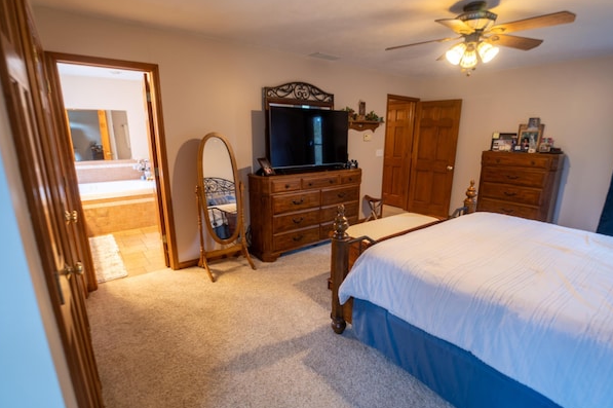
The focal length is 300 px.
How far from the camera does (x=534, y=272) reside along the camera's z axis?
5.28 ft

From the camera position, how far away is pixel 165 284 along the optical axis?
120 inches

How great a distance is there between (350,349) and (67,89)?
6.06m

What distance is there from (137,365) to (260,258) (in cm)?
178

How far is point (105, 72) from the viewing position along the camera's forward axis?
15.9ft

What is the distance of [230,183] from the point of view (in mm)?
3413

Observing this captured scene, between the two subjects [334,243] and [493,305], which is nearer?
[493,305]

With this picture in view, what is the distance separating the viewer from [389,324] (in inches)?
73.7

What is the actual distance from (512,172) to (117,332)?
4783 millimetres

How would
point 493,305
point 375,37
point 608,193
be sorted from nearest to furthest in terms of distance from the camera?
point 493,305
point 375,37
point 608,193

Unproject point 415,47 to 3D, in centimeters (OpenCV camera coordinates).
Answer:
(123, -176, 333)

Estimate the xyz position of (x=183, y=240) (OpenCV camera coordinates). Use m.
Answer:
(-1.38, 0.42, 3.35)

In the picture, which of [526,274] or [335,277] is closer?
[526,274]

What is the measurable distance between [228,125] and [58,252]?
257cm

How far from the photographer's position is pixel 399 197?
5830 mm

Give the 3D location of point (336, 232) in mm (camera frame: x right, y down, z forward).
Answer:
(213, 204, 2095)

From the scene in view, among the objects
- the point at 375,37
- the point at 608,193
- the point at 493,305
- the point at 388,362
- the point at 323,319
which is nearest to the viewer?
the point at 493,305

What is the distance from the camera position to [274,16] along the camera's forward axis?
8.20 ft

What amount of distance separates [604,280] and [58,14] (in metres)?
4.14

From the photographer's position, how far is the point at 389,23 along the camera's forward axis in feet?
8.51

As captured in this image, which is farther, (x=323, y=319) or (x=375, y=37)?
(x=375, y=37)

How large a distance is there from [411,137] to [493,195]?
1842 mm

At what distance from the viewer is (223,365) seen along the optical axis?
1.98 metres
